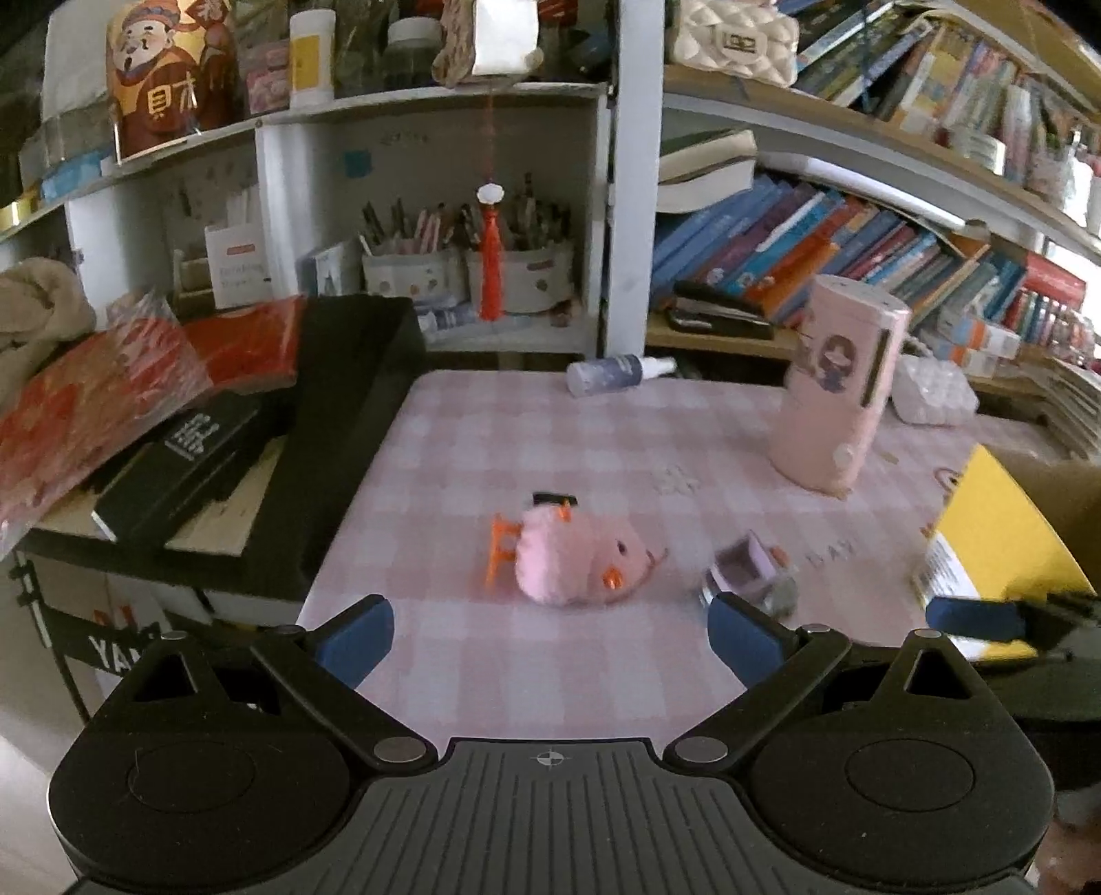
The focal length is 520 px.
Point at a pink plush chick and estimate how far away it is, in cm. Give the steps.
Position in the image: (571, 557)
Edge pixels: (568, 603), (579, 512)
Size in pixels = √((579 - 568)² + (603 - 512)²) = 92 px
Actual size ≈ 5.0 cm
Depth = focal length × actual size / size in pixels = 520 × 5.0 / 92 = 28.3 cm
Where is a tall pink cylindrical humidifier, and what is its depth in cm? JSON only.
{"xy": [854, 324], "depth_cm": 30.0}
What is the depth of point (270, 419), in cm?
36.0
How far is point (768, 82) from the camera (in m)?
0.348
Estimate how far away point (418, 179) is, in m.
0.647
